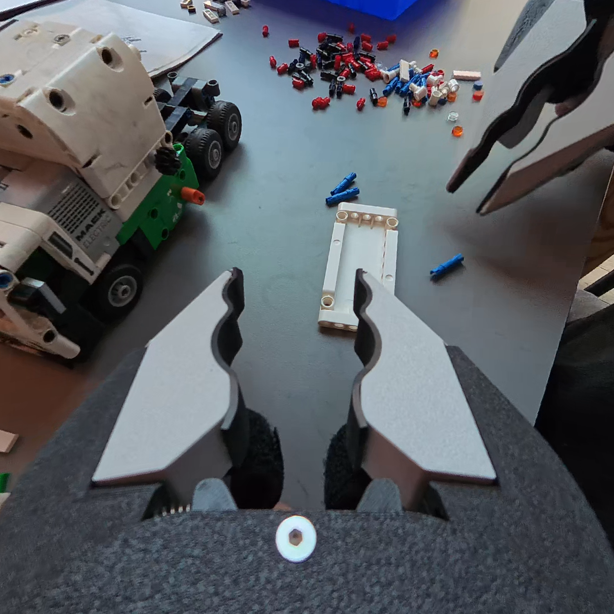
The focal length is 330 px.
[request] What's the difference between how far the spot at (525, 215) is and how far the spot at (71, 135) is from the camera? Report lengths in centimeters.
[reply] 9.9
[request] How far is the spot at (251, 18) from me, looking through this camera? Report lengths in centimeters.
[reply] 35.4
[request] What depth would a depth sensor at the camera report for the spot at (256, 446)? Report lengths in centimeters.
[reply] 15.0
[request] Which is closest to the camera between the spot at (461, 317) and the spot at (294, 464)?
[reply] spot at (294, 464)
